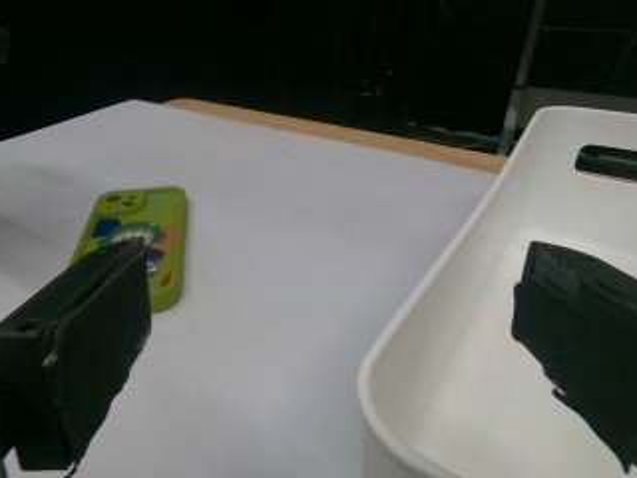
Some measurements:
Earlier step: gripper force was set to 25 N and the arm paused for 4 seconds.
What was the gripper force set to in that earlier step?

25 N

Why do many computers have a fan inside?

The fan moves air over hot parts such as the processor to keep them from overheating.

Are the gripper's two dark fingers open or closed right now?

Open, spread wide apart

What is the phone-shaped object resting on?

It is lying on the white tabletop.

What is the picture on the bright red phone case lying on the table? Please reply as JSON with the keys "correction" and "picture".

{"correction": "The phone case is green, not bright red.", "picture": "a colorful cartoon-style design"}

From this vantage point, how far off is the white tray at 482,329? Report lengths in millimeters. Number only.

248

I'd like the distance from the camera to pixel 415,222. Report lengths in millimeters. Number only.

350

